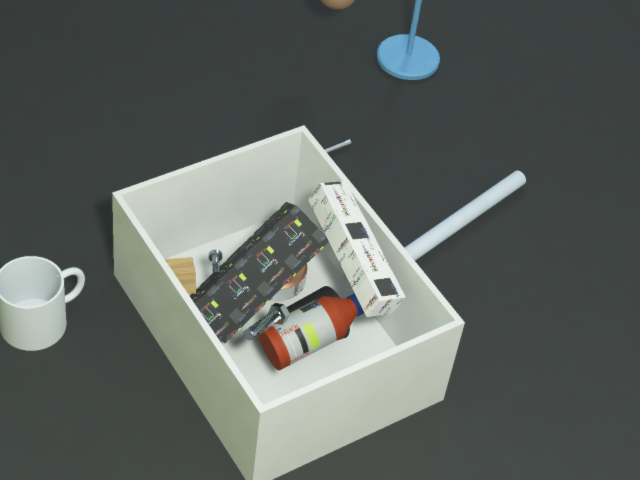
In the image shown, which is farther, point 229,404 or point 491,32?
point 491,32

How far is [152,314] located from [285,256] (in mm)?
201

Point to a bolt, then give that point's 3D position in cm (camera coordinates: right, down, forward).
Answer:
(272,319), at (-6.1, 10.2, 181.1)

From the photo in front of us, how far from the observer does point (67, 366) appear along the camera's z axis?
6.224ft

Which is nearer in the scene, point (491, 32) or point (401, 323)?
point (401, 323)

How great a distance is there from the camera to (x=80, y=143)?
2178 mm

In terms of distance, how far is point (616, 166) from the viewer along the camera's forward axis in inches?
88.89

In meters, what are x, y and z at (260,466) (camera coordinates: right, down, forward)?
(-0.075, 0.284, 1.768)

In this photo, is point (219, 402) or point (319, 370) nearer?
point (219, 402)

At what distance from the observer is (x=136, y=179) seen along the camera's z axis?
2.138m

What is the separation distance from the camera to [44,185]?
2.112 meters

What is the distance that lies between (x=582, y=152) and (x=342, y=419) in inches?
28.30

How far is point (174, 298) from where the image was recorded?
5.928 feet

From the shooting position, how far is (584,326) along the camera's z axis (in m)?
2.030

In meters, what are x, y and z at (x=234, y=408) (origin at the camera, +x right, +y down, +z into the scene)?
(-0.106, 0.209, 1.748)

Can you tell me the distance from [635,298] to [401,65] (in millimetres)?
571

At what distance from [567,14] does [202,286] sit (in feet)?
3.140

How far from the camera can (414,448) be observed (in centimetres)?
186.3

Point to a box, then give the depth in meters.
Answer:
[356, 249], 1.847 meters
